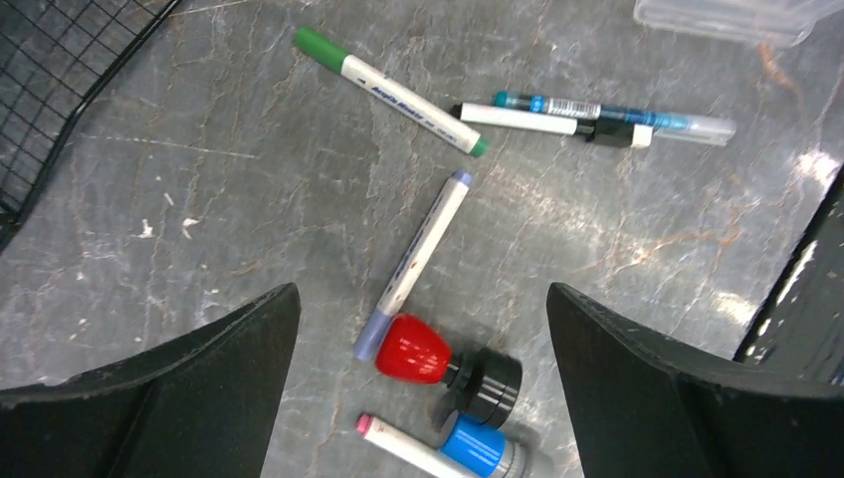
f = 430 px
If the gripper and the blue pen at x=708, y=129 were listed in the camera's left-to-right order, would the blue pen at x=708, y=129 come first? No.
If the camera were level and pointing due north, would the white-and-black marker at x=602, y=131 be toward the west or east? East.
